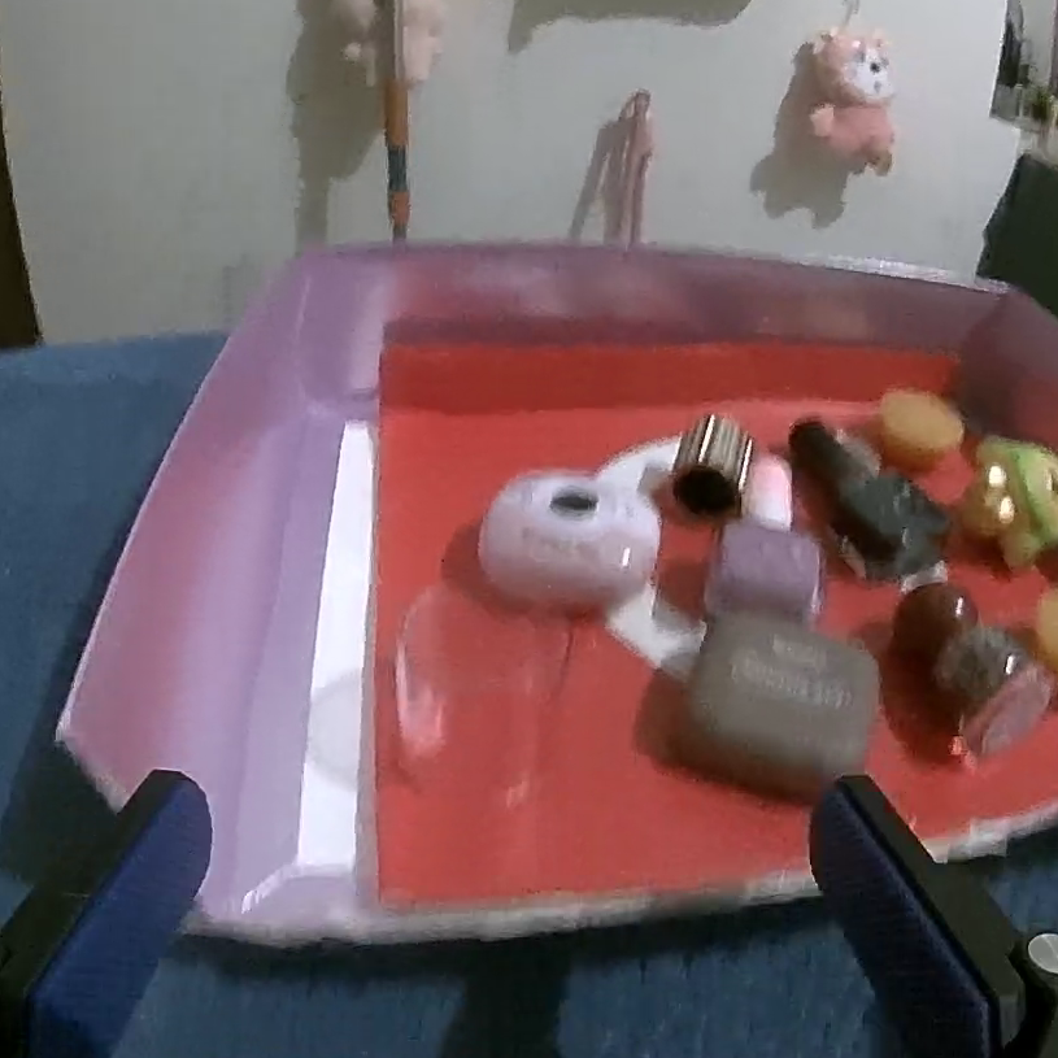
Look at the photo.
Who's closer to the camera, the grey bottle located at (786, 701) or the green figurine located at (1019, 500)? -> The grey bottle
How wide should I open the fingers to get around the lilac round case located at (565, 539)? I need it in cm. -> Roughly 5.0 centimetres
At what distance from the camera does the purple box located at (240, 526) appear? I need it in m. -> Roughly 0.213 metres
